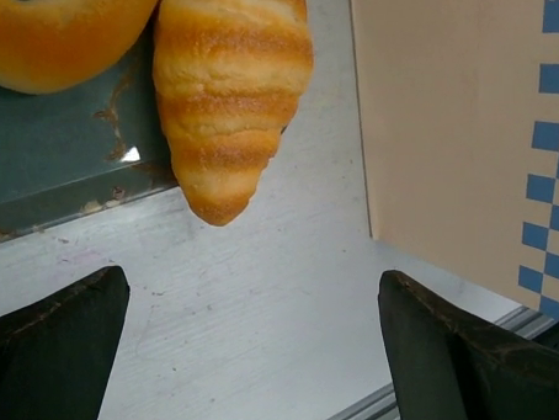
measured fingertip distance to the croissant at (232, 31) (centimeters): 9.2
measured fingertip distance to the paper bag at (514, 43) (centimeters): 14.8
measured fingertip distance to the donut (centimeters): 10.4
